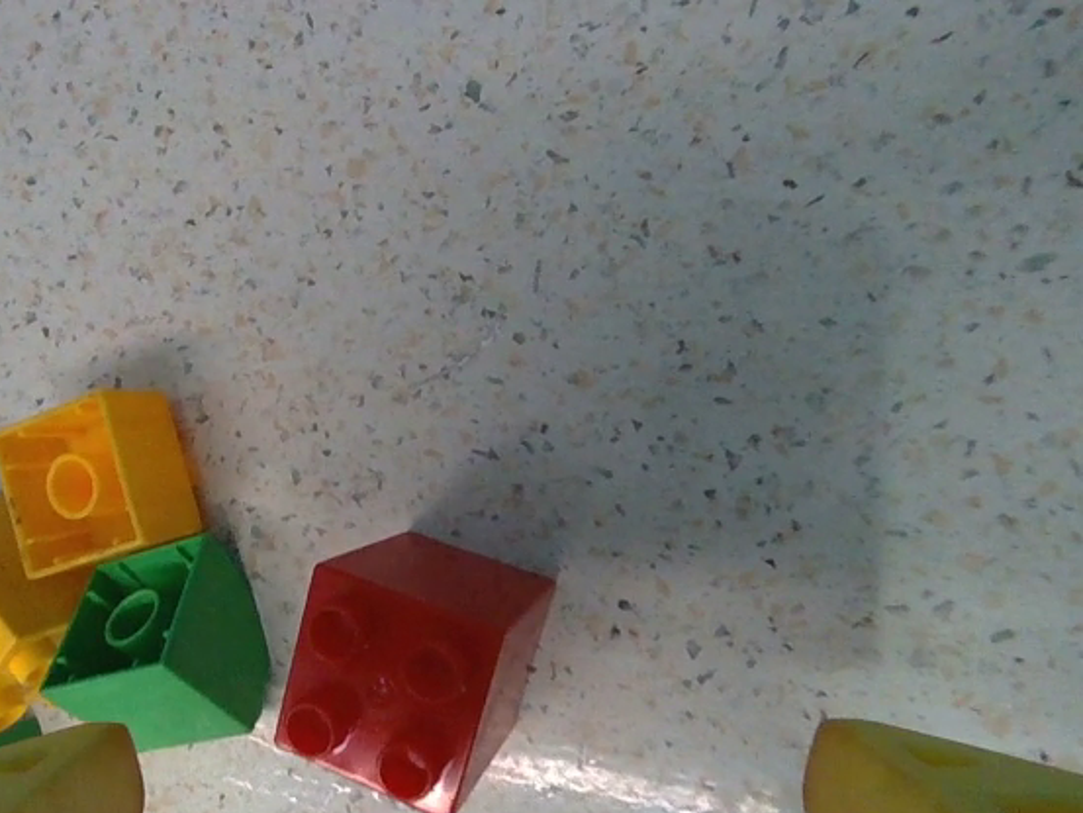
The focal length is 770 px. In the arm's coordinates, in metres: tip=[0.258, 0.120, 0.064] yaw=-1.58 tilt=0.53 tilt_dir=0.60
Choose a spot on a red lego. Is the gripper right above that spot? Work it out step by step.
Red lego: at (420, 627)
Going straight down, the gripper lands at: (541, 673)
Error right in the picture: about -0.014 m
Error up in the picture: about 0.012 m
Picture right, in the arm's axes = (cos(yaw), sin(yaw)) = (cos(-1.58), sin(-1.58)) = (-0.009, -1.000)
Picture up, in the arm's axes = (-sin(yaw), cos(yaw)) = (1.000, -0.009)
Move = error right * picture right + error up * picture up = -0.014 * (-0.009, -1.000) + 0.012 * (1.000, -0.009) = (0.012, 0.014) m
New position = tip + move = (0.258, 0.120) + (0.012, 0.014) = (0.270, 0.134) m
Distance to move = sqrt(0.012^2 + 0.014^2) = 0.018 m
Lined up (within 0.02 m)? 0.018 < 0.02, so yes
